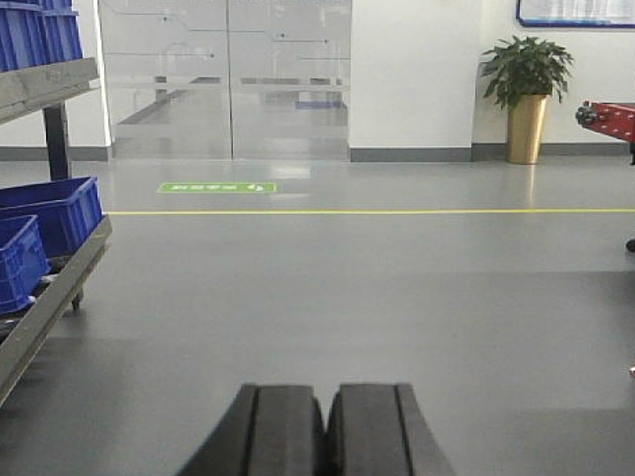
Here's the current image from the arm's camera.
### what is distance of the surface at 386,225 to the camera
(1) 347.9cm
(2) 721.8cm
1

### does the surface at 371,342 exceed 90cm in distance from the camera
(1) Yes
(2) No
1

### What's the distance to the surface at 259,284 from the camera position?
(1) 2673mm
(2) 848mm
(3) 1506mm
1

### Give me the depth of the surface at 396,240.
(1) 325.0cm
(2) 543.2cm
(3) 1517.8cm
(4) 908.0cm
1

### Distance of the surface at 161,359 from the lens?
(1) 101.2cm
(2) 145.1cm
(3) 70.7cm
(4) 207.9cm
4

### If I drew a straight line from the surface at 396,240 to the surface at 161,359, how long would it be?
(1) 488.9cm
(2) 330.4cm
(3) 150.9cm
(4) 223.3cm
3

